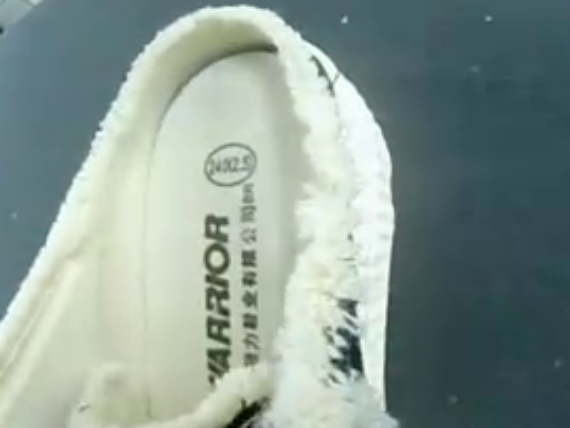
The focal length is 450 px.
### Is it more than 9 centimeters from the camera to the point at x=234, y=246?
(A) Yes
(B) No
(A)

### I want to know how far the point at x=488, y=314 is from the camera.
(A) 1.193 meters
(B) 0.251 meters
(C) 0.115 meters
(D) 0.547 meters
(C)

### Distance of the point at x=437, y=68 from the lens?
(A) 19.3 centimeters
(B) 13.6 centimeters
(B)

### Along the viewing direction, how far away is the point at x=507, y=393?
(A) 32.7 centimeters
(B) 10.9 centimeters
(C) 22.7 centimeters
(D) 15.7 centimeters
(B)

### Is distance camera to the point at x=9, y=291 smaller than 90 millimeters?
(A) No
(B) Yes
(A)

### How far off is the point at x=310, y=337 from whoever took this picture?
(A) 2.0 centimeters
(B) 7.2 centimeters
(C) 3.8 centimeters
(B)

